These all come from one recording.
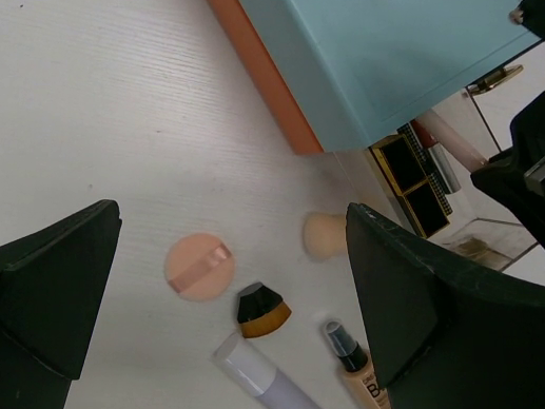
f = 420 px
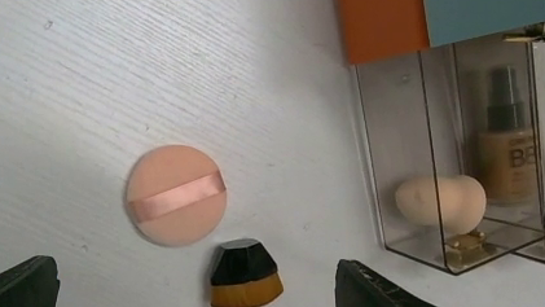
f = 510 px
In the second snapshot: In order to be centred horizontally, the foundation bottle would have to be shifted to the left.
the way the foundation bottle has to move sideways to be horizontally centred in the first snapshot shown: left.
